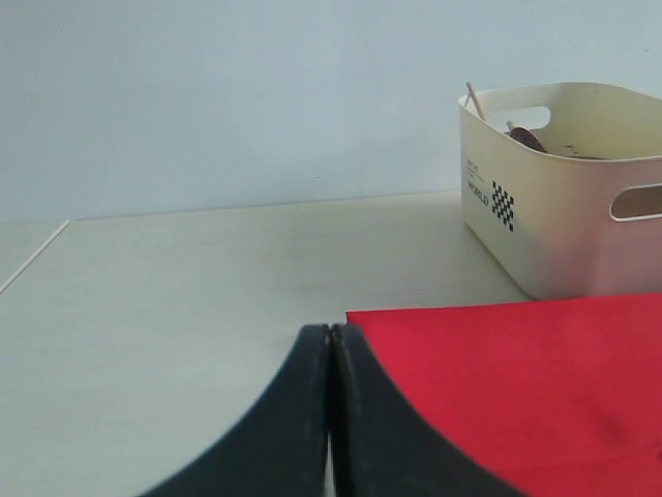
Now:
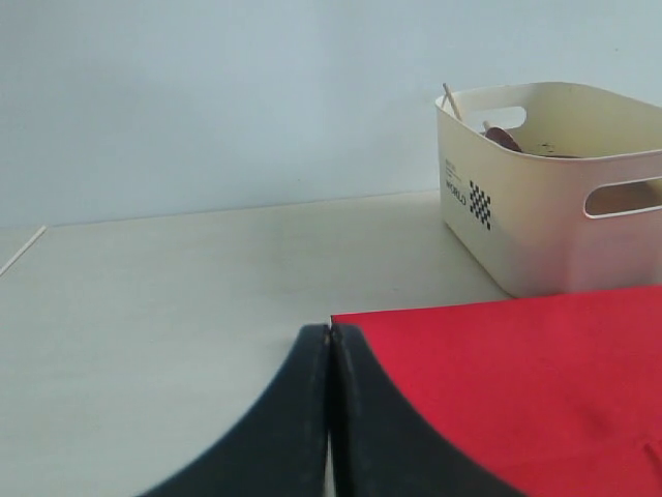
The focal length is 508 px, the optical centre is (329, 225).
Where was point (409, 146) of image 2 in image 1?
[430, 145]
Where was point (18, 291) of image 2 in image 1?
[42, 282]
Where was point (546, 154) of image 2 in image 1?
[571, 155]
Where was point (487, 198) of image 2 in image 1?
[510, 198]
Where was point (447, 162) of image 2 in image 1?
[469, 161]
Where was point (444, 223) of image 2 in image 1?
[465, 223]
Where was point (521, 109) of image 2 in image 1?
[546, 109]
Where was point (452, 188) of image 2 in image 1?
[474, 189]
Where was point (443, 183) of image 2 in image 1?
[464, 183]
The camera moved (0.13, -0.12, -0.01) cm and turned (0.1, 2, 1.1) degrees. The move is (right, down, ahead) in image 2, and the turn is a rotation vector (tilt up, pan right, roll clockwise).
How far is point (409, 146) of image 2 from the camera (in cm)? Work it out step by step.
Same point in image 1: (430, 145)
Lens distortion: small
Corrected for the turn = (430, 145) rotated by (-0.1, -2, -1.1) degrees = (410, 145)
Parallax in x = 410 - 409 = 1 px, too small to triangulate
Depth ~ 65.4 cm
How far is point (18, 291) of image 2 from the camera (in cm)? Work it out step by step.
Same point in image 1: (42, 282)
Lens distortion: small
Corrected for the turn = (42, 282) rotated by (-0.1, -2, -1.1) degrees = (19, 290)
Parallax in x = 19 - 18 = 1 px, too small to triangulate
Depth ~ 53.8 cm
